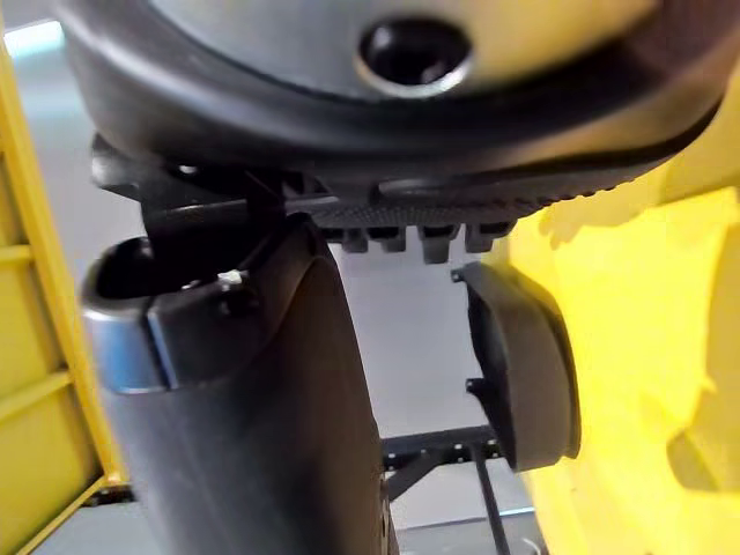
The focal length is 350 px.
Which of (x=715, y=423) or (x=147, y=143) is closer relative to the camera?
(x=147, y=143)

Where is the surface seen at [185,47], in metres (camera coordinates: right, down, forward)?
(-0.025, -0.030, 0.045)

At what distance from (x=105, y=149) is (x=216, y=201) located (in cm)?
2.1

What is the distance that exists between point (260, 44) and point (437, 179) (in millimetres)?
34

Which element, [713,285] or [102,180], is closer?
[102,180]

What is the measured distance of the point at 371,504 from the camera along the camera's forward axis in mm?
83

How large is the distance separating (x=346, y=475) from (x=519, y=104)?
74 mm

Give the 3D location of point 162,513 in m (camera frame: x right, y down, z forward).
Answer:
(-0.034, 0.036, 0.054)

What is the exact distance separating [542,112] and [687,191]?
9.2 cm

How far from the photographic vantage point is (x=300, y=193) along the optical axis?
0.249 ft

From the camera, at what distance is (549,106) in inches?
1.95

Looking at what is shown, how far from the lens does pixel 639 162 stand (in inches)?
2.46

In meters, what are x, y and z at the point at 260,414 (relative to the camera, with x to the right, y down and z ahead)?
(-0.018, 0.021, 0.055)

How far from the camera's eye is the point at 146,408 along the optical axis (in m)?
0.050

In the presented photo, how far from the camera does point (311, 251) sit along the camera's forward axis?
70mm

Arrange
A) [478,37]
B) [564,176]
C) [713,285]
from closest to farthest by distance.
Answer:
[478,37]
[564,176]
[713,285]

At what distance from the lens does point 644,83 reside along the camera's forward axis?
48mm

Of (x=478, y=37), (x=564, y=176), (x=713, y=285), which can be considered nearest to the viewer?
(x=478, y=37)

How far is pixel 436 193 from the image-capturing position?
0.226 feet

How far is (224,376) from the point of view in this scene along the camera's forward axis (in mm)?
51

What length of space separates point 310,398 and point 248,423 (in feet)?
0.041

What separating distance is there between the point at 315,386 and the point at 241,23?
56 mm

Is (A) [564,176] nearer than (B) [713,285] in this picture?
Yes
